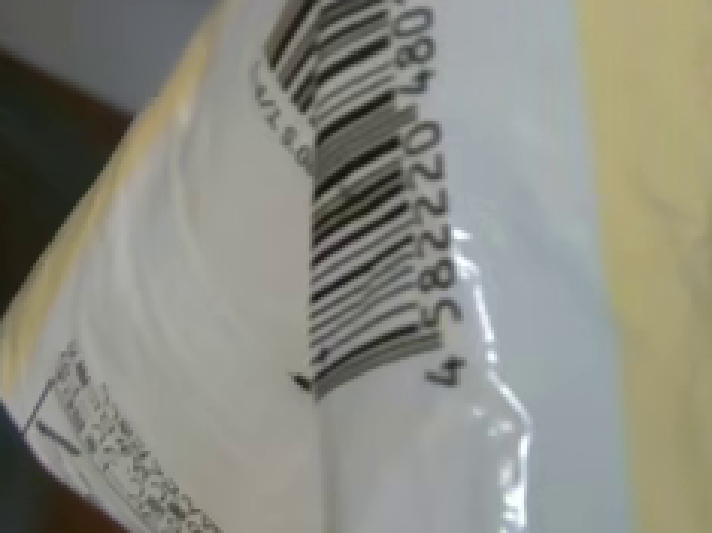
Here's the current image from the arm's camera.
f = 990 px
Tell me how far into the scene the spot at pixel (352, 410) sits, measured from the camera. 71 mm, roughly.
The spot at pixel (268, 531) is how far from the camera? Its depth is about 106 mm.
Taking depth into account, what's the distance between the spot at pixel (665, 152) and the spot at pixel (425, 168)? Straight line: 18 mm.
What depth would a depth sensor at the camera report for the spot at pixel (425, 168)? Estimated at 74 mm.
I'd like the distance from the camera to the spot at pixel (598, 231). The camera is 69 mm from the spot at pixel (598, 231).
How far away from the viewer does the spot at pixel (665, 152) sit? Close to 72 mm.
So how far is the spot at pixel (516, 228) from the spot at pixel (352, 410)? About 17 mm.
